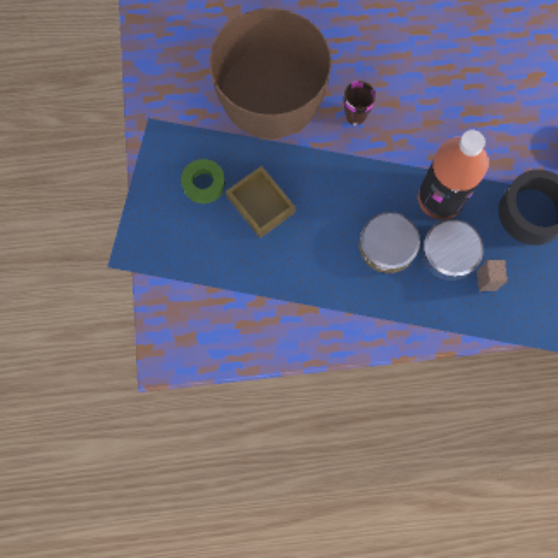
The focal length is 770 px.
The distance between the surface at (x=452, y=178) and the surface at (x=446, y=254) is 13.5 cm.
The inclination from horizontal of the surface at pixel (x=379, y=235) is 0 degrees.
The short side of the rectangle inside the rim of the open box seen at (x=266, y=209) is 5.4 cm.
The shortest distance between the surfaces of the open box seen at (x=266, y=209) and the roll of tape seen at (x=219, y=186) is 0.8 cm.
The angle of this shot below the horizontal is 76 degrees.
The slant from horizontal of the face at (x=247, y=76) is 0 degrees.
